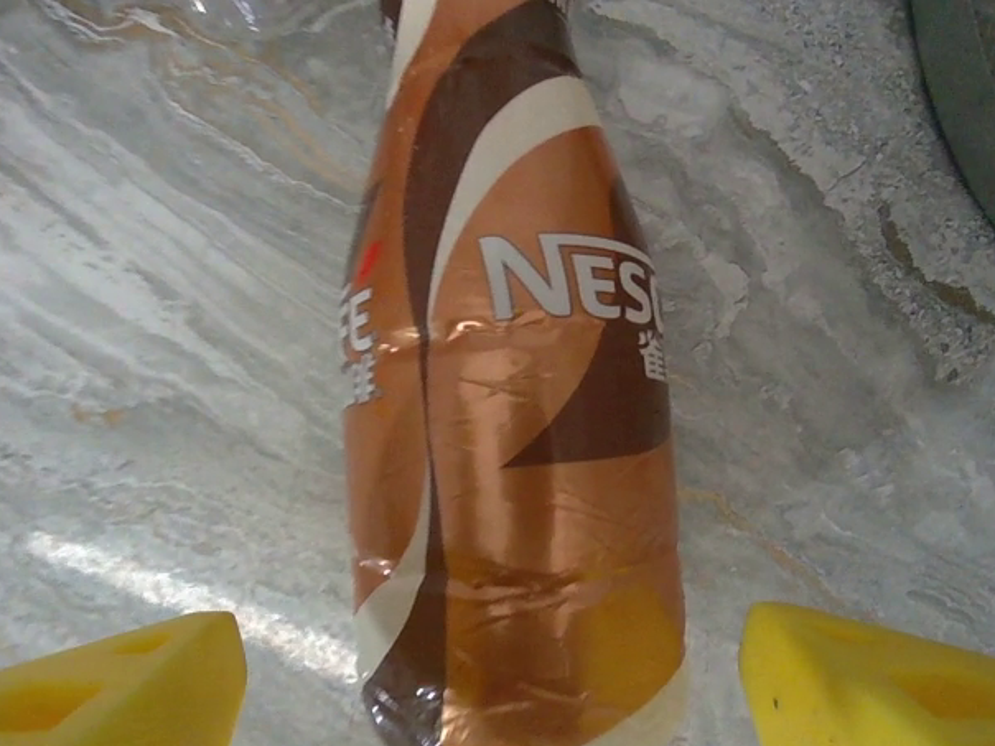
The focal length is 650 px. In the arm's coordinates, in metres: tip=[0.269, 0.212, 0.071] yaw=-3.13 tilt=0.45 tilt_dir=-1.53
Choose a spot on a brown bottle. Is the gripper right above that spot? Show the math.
Brown bottle: pixel (508, 447)
Going straight down, the gripper lands at: (492, 639)
Error right in the picture ≈ 0.003 m
Error up in the picture ≈ 0.028 m
Picture right, in the arm's axes = (cos(yaw), sin(yaw)) = (cos(-3.13), sin(-3.13)) = (-1.000, -0.012)
Picture up, in the arm's axes = (-sin(yaw), cos(yaw)) = (0.012, -1.000)
Move = error right × picture right + error up × picture up = 0.003 × (-1.000, -0.012) + 0.028 × (0.012, -1.000) = (-0.003, -0.028) m
Goal = tip + move = (0.269, 0.212) + (-0.003, -0.028) = (0.266, 0.184) m
Distance to move = √((-0.003)² + (-0.028)²) = 0.028 m
Lined up (within 0.02 m)? 0.028 ≥ 0.02, so no
